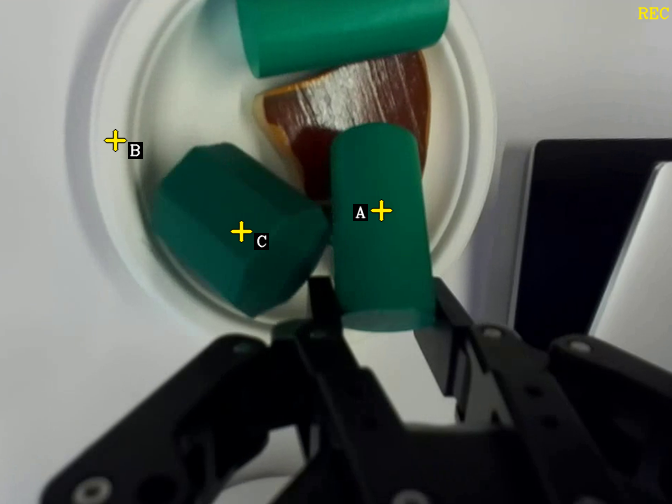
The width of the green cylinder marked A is 0.03m.
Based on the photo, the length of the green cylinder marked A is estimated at 0.06m.
